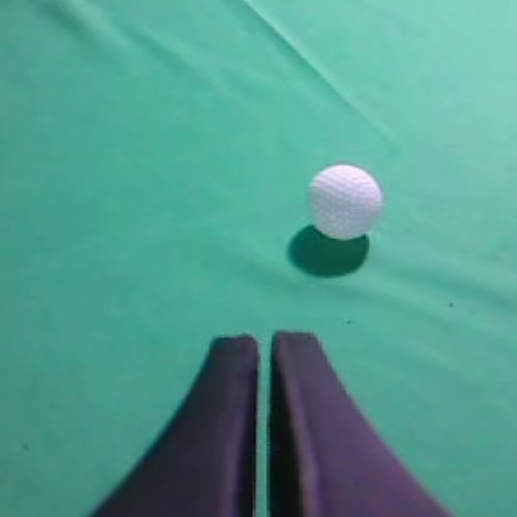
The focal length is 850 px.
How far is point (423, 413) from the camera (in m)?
0.38
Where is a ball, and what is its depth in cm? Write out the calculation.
Location: (347, 199)
Endpoints: (308, 202), (382, 202)
Size in the image = 382 - 308 = 74 px
True size ≈ 3.9 cm
Distance from the camera = focal length * true size / size in the image = 850 * 3.9 / 74 = 44.8 cm
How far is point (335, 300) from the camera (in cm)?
43.3
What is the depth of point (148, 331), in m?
0.41
